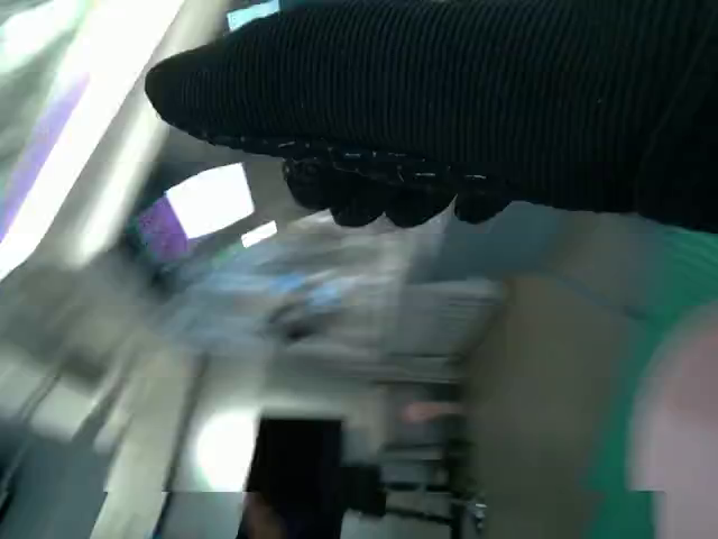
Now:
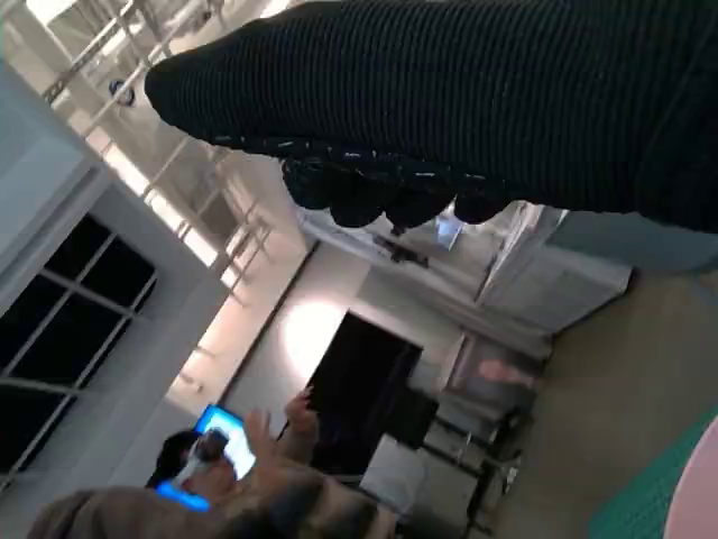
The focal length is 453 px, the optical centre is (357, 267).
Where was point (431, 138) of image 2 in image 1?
on the gripper
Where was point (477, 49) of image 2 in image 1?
on the gripper
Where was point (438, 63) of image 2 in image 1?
on the gripper
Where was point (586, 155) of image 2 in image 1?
on the gripper
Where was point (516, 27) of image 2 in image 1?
on the gripper
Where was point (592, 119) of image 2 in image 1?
on the gripper
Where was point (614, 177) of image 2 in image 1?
on the gripper
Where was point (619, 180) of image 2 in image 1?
on the gripper
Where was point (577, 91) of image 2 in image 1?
on the gripper
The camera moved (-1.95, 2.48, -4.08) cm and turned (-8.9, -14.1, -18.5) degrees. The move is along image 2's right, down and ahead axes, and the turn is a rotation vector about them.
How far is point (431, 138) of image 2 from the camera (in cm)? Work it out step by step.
In image 1: it moves with the camera, so can't triangulate
Estimated depth: about 7.4 cm
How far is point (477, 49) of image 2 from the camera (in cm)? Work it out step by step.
In image 1: it moves with the camera, so can't triangulate
Estimated depth: about 6.8 cm
